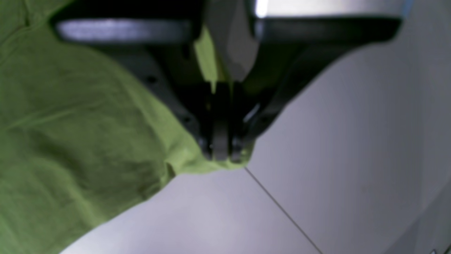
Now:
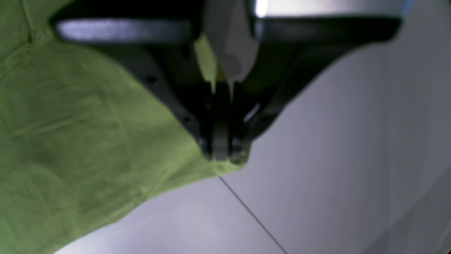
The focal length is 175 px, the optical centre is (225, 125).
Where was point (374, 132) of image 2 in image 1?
[408, 115]
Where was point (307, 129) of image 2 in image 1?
[338, 114]
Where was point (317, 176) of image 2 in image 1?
[349, 166]
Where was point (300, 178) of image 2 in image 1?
[330, 168]
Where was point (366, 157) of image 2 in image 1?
[400, 142]
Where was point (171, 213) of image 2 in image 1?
[192, 208]
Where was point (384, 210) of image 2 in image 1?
[415, 198]
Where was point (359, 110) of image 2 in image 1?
[393, 91]
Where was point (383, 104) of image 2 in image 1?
[415, 84]
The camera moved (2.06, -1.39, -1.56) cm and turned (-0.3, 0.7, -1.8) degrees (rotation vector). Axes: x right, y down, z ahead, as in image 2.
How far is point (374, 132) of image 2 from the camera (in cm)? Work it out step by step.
Same point in image 1: (408, 115)
Lens distortion: too large to triangulate
Estimated depth ≈ 21.9 cm
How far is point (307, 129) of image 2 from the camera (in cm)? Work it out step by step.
Same point in image 1: (338, 114)
Lens distortion: too large to triangulate
Estimated depth ≈ 20.9 cm
